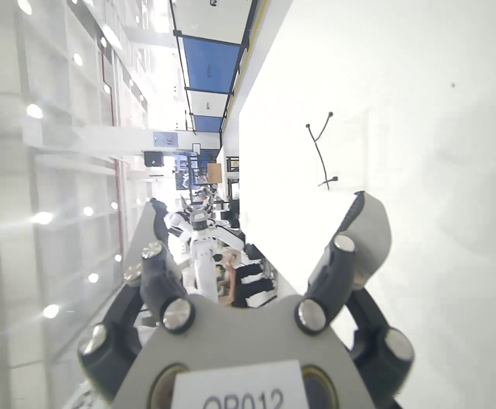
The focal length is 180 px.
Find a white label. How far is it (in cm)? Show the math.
Pixel: (274, 385)
Edges: (174, 384), (303, 384)
Size in pixels = 303 − 174 = 129 px
Actual size ≈ 3.3 cm
Depth = focal length × actual size ÷ size in pixels = 180 × 3.3 ÷ 129 = 4.6 cm
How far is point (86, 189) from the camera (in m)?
4.05
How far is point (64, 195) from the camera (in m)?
3.55
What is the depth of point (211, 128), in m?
4.88
